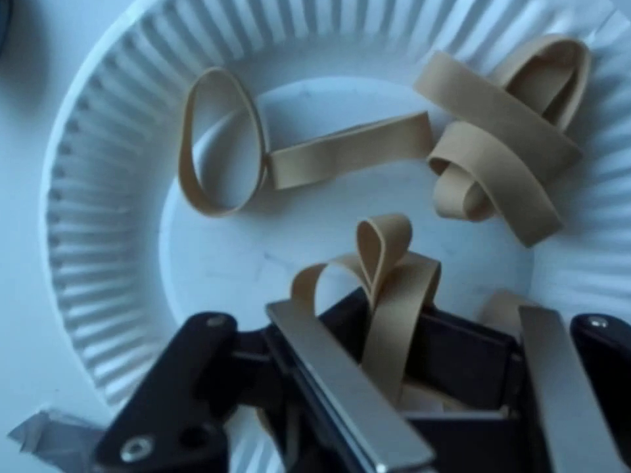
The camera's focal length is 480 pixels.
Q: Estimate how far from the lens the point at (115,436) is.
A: 80 mm
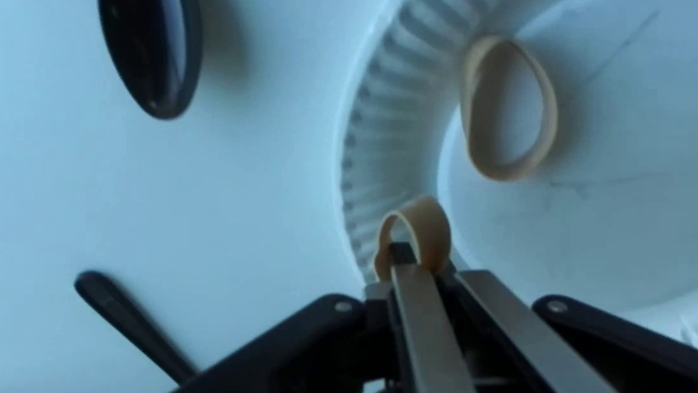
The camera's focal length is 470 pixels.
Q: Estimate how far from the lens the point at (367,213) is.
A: 194 mm
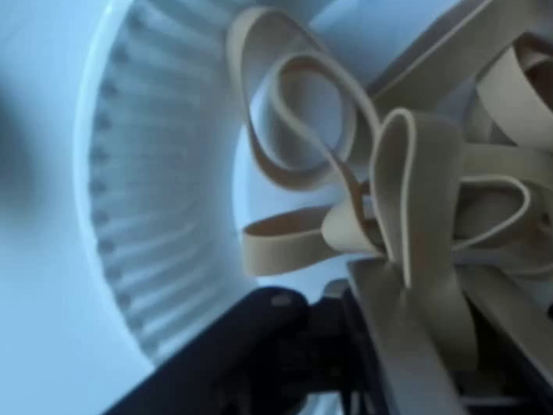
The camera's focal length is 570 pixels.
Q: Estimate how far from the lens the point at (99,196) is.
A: 161 mm
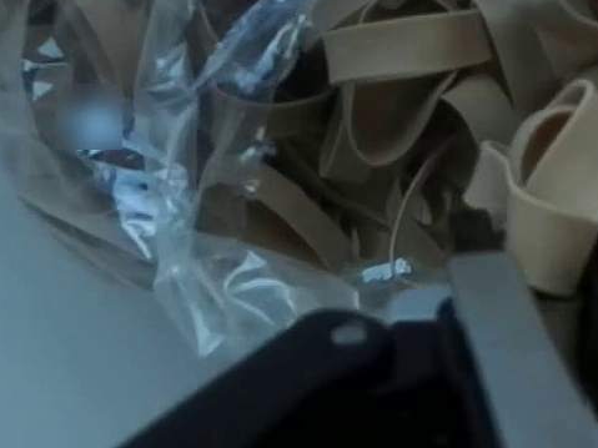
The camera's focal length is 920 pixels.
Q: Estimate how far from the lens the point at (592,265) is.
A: 151 mm
